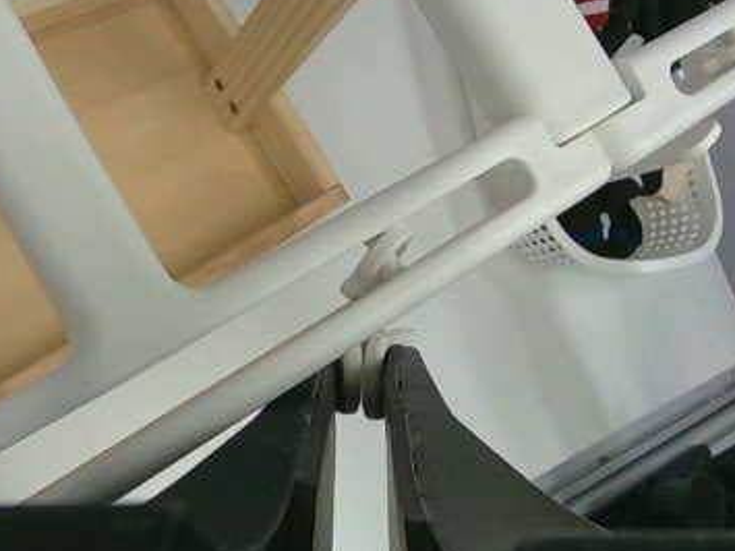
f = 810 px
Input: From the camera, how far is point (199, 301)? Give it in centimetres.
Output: about 10.9 centimetres
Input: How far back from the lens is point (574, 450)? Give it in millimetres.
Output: about 735 millimetres
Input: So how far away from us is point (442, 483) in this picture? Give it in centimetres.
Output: about 8.5 centimetres
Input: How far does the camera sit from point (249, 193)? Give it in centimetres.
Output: about 63.4 centimetres
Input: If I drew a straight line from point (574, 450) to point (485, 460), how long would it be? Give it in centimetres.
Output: about 67.9 centimetres
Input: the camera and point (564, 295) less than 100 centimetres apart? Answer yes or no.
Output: yes
